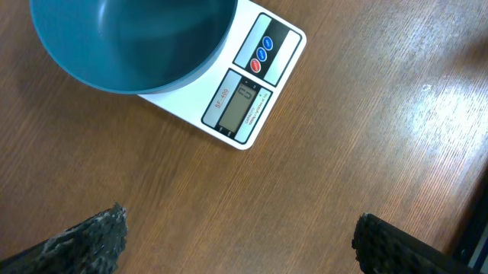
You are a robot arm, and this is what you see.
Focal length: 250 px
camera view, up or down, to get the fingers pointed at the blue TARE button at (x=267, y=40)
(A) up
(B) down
A
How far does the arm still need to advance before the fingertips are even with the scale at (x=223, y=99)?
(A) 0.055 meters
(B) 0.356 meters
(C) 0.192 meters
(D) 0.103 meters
C
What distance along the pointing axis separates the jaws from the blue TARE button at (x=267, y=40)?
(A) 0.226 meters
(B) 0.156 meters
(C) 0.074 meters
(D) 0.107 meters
A
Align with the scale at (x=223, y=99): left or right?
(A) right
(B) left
B
